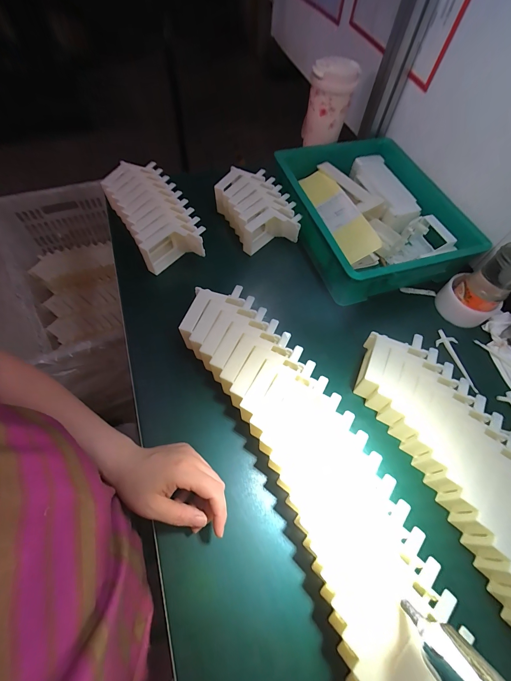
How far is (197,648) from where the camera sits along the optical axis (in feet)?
0.937

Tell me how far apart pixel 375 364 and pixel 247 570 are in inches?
11.29

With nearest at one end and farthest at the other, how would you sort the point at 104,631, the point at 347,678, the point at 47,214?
the point at 104,631 → the point at 347,678 → the point at 47,214

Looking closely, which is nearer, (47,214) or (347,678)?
(347,678)

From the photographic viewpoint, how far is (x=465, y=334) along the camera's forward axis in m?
0.487

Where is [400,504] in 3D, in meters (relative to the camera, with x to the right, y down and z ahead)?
(0.153, 0.172, 0.304)

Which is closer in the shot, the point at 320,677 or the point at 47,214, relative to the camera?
the point at 320,677

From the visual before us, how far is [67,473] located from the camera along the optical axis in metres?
0.229

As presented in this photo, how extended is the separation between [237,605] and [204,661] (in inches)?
2.02

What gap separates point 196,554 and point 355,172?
0.749m

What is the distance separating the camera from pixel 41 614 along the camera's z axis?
181 millimetres

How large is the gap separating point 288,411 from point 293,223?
35.1cm

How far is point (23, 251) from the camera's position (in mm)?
924

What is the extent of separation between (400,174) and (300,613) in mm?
838

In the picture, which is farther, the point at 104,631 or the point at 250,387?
the point at 250,387

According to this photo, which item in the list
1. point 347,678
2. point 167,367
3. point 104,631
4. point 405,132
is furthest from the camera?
point 405,132

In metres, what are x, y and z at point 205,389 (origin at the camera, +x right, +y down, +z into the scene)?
(-0.071, 0.071, 0.416)

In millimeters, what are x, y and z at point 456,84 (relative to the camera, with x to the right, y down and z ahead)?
(363, -461, 522)

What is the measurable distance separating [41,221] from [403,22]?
3.371ft

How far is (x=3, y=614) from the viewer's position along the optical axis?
16.7 cm

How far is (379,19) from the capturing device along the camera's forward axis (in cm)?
60.8

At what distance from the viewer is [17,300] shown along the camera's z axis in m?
0.800

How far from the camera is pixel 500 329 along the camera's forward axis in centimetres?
48.0
